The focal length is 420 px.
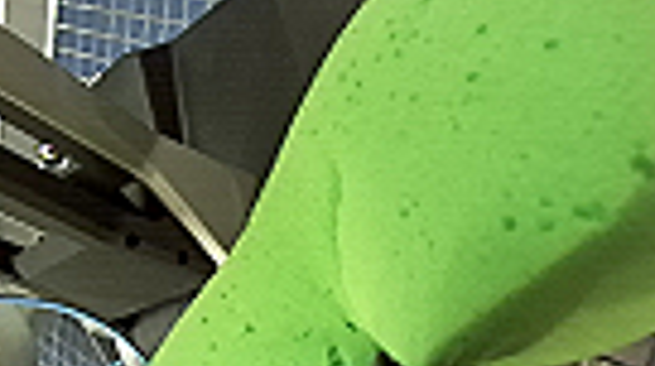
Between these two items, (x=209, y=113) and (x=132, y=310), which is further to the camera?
(x=209, y=113)

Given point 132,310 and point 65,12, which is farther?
point 65,12

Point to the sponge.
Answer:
(484, 161)

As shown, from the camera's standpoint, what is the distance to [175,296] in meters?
0.279

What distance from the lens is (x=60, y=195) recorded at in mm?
215

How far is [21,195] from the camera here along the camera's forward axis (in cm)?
20.8

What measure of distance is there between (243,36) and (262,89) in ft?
0.222

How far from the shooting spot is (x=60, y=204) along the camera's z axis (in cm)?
21.3

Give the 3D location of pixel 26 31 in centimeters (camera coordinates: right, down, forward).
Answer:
(-67.6, -34.2, 94.2)

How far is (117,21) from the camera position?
2.795 feet

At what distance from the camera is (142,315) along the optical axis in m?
0.313

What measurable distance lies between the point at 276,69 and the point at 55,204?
22.9cm

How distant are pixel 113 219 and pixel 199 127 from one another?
9.33 inches

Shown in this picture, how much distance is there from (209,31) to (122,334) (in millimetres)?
314

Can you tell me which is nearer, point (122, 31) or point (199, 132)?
point (199, 132)

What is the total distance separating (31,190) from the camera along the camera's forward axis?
0.209 meters

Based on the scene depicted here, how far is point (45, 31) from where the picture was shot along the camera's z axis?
0.965 m

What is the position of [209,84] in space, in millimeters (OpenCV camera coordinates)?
(-125, -105, 447)
